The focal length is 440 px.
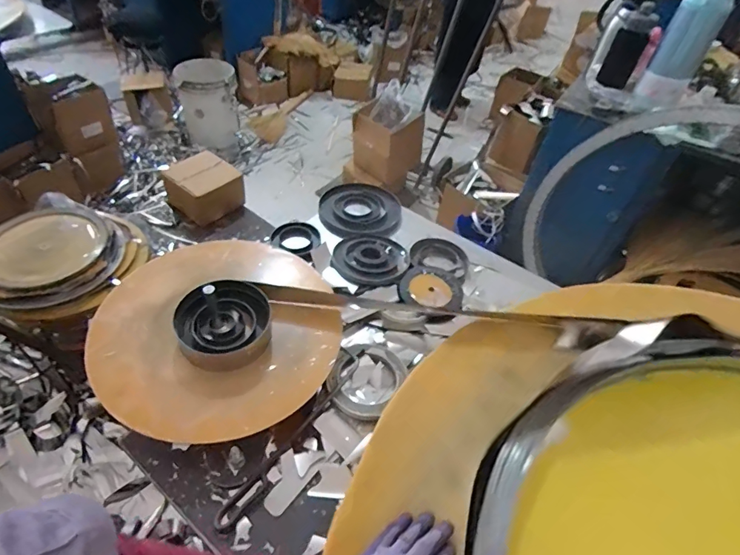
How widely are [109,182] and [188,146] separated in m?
0.48

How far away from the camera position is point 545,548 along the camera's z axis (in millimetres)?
930

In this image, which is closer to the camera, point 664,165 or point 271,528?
point 271,528

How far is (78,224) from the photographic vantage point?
128.5cm

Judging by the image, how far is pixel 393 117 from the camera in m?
2.02

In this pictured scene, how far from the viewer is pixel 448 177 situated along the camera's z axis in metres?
2.01

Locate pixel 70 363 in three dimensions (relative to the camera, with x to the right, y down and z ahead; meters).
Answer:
(-1.014, 0.290, 1.386)

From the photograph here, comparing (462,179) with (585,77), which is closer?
(585,77)

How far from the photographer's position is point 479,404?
0.64 metres

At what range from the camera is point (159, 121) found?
2.53 meters

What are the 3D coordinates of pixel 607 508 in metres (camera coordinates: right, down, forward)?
(0.463, 0.454, 0.911)

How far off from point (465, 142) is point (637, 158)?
3.699 ft

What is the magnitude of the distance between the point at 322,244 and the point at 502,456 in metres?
0.53

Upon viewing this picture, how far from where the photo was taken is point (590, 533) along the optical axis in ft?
2.99

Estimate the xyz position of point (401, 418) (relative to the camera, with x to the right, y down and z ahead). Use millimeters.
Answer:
(42, 200, 627)

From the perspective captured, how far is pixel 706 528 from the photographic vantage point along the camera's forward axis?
2.694ft

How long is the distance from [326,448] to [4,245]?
1162 mm

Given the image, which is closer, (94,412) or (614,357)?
(614,357)

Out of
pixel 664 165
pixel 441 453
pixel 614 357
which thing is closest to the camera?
pixel 441 453

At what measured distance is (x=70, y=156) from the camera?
1.92m

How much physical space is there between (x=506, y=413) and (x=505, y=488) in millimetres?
126

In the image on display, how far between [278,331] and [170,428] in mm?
211

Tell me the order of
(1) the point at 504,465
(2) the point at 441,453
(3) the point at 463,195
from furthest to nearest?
(3) the point at 463,195 → (2) the point at 441,453 → (1) the point at 504,465
